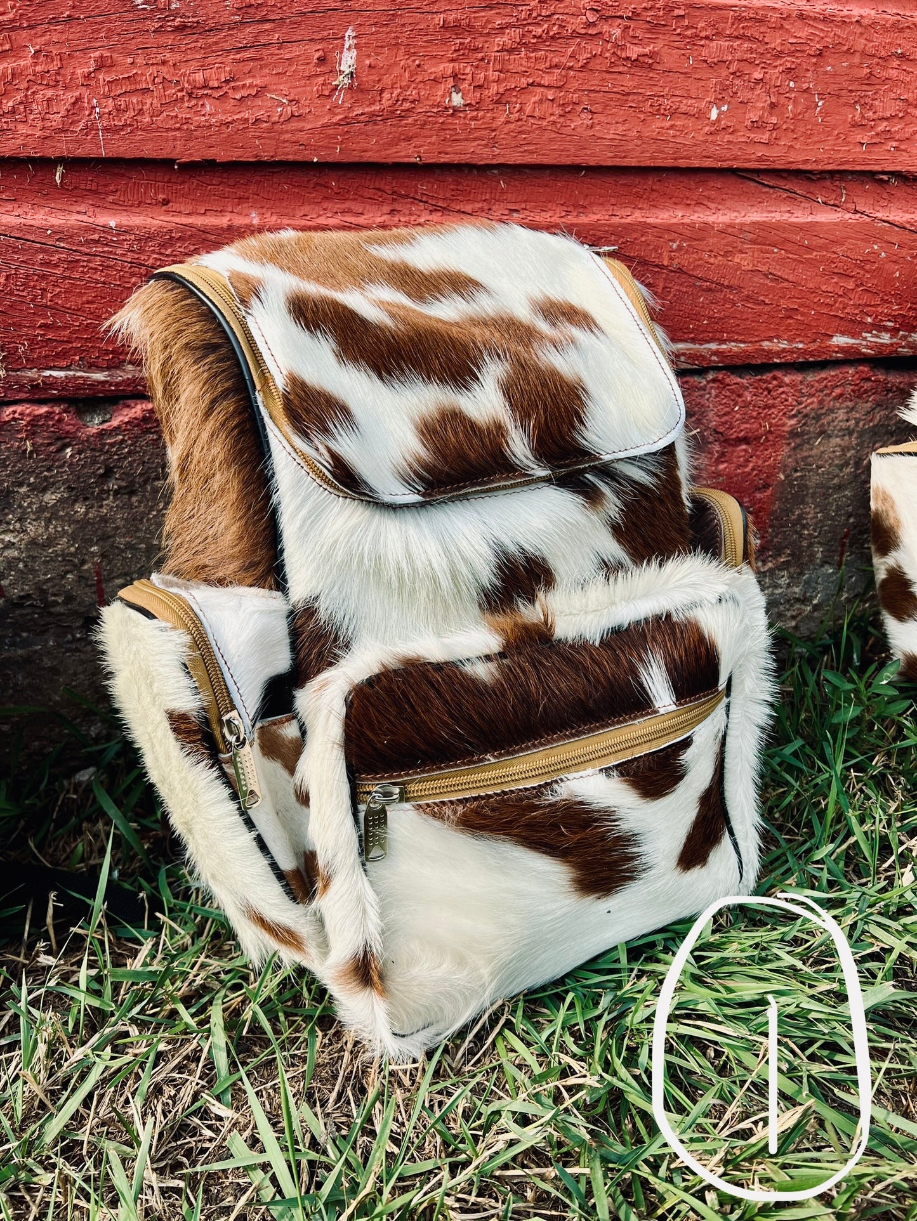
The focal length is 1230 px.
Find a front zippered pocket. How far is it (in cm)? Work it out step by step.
Pixel: (529, 765)
Endpoints: (364, 816), (723, 699)
Apparent span = √((723 − 364)² + (816 − 699)²) = 378 px
True span ≈ 19.2 cm
Depth = focal length × true span / apparent span = 1230 × 19.2 / 378 = 62.5 cm
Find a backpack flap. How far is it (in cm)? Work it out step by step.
Pixel: (445, 358)
Endpoints: (159, 274), (679, 391)
Apparent span = √((679 − 159)² + (391 − 274)²) = 533 px
True span ≈ 28.1 cm
Depth = focal length × true span / apparent span = 1230 × 28.1 / 533 = 64.8 cm
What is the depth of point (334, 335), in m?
0.618
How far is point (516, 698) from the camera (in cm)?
61.9
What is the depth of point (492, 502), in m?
0.641
